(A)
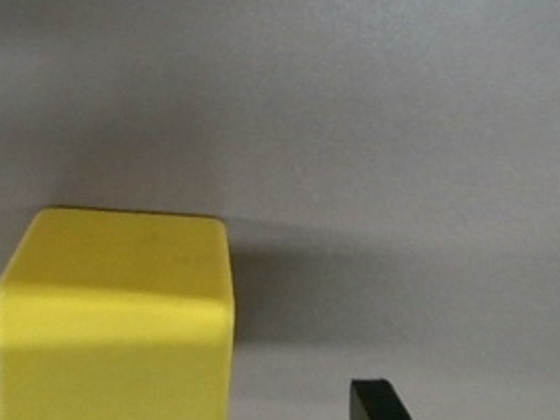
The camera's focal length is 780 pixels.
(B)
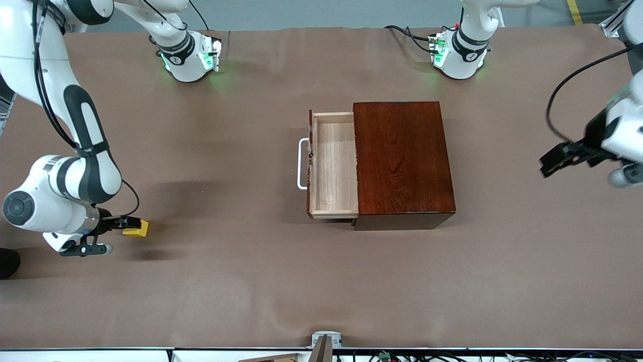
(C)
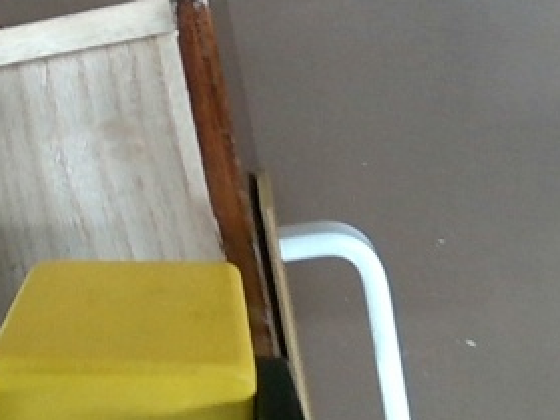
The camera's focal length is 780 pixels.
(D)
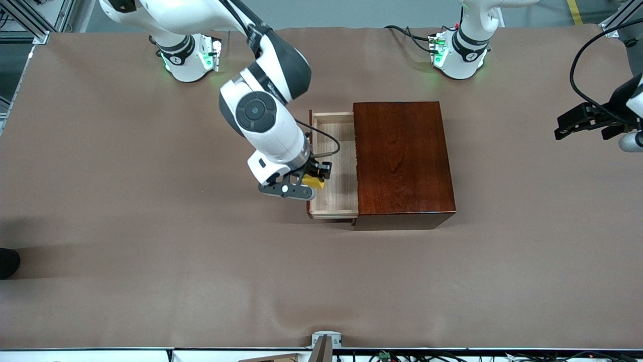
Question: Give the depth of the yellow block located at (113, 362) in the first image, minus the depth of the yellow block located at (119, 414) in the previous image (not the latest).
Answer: 2.2 cm

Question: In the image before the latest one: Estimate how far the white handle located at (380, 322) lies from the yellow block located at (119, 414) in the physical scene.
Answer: 13.2 cm

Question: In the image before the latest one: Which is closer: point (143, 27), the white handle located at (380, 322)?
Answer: point (143, 27)

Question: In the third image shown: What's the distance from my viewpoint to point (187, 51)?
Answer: 19.3 cm

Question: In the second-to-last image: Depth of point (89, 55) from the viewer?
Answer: 20.4 cm

